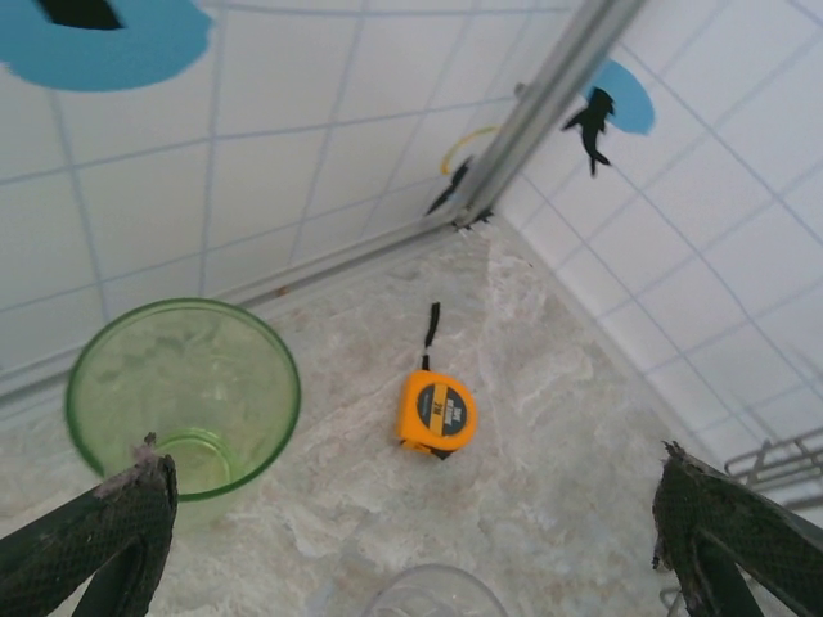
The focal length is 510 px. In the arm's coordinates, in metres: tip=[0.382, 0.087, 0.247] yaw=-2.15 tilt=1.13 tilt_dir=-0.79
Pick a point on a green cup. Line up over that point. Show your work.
Green cup: pixel (124, 395)
Going straight down, the gripper lands at: (243, 596)
Error right in the image ≈ -0.077 m
Error up in the image ≈ 0.068 m
Image right, in the arm's axes = (cos(yaw), sin(yaw)) = (cos(-2.15), sin(-2.15)) = (-0.547, -0.837)
Image up, in the arm's axes = (-sin(yaw), cos(yaw)) = (0.837, -0.547)
Move = error right * image right + error up * image up = -0.077 * (-0.547, -0.837) + 0.068 * (0.837, -0.547) = (0.099, 0.027) m
New position = tip + move = (0.382, 0.087) + (0.099, 0.027) = (0.481, 0.114) m
Distance to move = sqrt(0.099^2 + 0.027^2) = 0.103 m
Lined up to begin with (within 0.02 m)? 0.103 >= 0.02, so no
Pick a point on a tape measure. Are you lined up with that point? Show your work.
Tape measure: pixel (439, 411)
Going straight down, the gripper lands at: (243, 596)
Error right in the image ≈ 0.115 m
Error up in the image ≈ 0.120 m
Image right, in the arm's axes = (cos(yaw), sin(yaw)) = (cos(-2.15), sin(-2.15)) = (-0.547, -0.837)
Image up, in the arm's axes = (-sin(yaw), cos(yaw)) = (0.837, -0.547)
Move = error right * image right + error up * image up = 0.115 * (-0.547, -0.837) + 0.120 * (0.837, -0.547) = (0.038, -0.162) m
New position = tip + move = (0.382, 0.087) + (0.038, -0.162) = (0.420, -0.075) m
Distance to move = sqrt(0.038^2 + (-0.162)^2) = 0.166 m
Lined up (within 0.02 m)? 0.166 >= 0.02, so no
